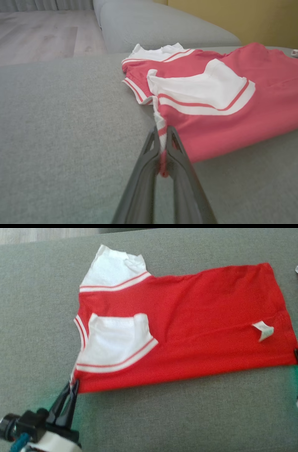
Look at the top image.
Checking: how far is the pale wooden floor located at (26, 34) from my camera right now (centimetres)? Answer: The camera is 166.4 cm from the pale wooden floor located at (26, 34).
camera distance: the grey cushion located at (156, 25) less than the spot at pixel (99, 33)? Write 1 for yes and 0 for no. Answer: 1
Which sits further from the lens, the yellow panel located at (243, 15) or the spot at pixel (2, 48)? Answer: The spot at pixel (2, 48) is further.
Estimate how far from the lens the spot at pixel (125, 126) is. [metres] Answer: It's about 0.166 m away.
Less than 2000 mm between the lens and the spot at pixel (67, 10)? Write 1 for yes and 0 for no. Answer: 0
